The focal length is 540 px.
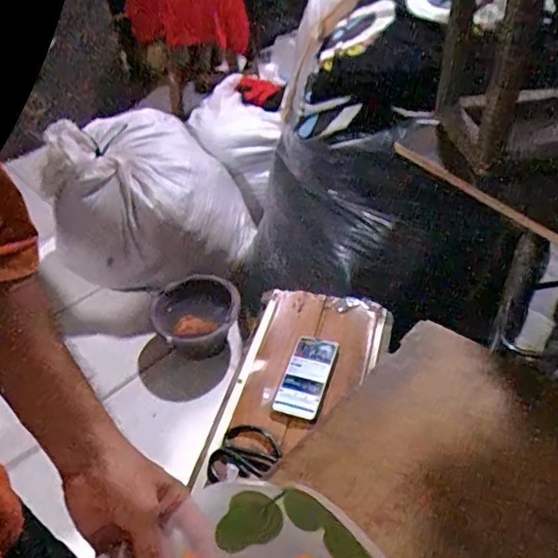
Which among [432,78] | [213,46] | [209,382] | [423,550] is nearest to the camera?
[423,550]

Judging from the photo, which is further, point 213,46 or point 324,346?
point 213,46

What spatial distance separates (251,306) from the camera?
5.380 ft

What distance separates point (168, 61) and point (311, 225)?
5.148ft

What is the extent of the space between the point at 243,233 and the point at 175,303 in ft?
0.971

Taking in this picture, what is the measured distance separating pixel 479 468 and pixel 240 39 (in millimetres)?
2254

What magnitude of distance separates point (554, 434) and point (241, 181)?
4.673ft

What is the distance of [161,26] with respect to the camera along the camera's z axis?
97.34 inches

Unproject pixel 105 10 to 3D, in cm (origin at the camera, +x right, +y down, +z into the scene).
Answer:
(-80.9, -125.5, 251.3)

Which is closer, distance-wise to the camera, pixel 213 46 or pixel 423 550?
pixel 423 550

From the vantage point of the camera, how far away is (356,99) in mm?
1149

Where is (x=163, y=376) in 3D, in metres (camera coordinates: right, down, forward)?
(-0.348, 0.294, 1.619)

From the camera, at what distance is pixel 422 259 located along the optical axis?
1.200 meters

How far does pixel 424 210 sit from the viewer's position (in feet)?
3.626

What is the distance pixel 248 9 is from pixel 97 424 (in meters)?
2.543

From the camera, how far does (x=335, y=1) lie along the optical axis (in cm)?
139.1

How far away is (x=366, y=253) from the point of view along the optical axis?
4.181 feet

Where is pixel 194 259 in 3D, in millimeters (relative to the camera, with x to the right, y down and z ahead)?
(-258, -60, 1643)

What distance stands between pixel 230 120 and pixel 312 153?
76.3cm

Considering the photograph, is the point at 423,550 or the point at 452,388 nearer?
the point at 423,550

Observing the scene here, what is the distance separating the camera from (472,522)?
1.739ft

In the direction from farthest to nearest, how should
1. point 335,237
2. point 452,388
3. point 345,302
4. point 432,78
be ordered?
point 335,237 > point 432,78 > point 345,302 > point 452,388

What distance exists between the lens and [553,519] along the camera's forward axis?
51.9cm
